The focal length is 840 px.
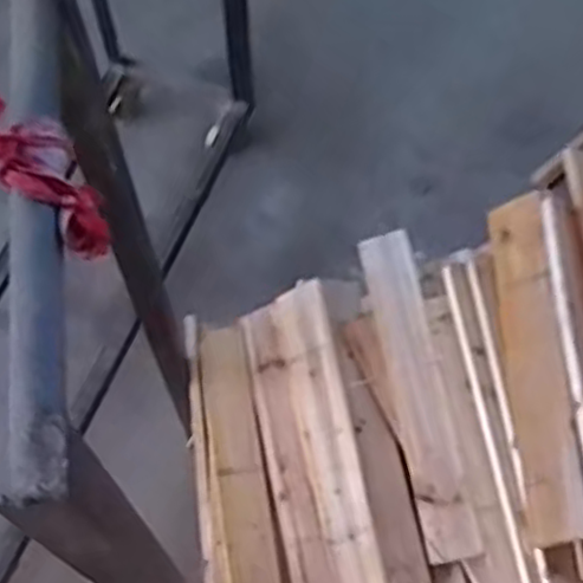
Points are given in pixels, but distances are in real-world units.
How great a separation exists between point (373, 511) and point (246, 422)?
0.234 meters

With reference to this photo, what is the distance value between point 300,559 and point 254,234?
4.444ft

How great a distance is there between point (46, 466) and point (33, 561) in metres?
1.531

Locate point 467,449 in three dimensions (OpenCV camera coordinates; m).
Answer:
(0.232, 0.209, 1.099)

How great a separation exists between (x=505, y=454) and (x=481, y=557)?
0.439 feet

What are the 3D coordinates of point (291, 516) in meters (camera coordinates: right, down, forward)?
(0.001, 0.313, 1.143)

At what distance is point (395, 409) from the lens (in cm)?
115.4

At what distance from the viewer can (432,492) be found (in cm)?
109.0

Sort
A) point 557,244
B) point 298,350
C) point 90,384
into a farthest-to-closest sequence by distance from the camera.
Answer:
point 90,384
point 298,350
point 557,244

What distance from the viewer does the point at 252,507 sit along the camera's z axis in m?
1.155

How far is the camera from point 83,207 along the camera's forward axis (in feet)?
1.826

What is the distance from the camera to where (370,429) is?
1.149m

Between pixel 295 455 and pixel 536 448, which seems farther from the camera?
pixel 295 455

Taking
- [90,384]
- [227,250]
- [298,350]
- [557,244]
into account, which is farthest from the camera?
[227,250]

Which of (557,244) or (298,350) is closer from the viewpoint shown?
(557,244)

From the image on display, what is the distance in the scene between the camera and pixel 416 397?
3.785 feet

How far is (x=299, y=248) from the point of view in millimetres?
2403

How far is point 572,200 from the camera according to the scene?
1.173 metres

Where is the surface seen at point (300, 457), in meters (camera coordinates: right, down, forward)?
(0.014, 0.231, 1.157)

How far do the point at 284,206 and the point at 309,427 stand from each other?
4.218 ft

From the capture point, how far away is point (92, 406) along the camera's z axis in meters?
2.017

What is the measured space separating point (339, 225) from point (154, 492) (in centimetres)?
91.5
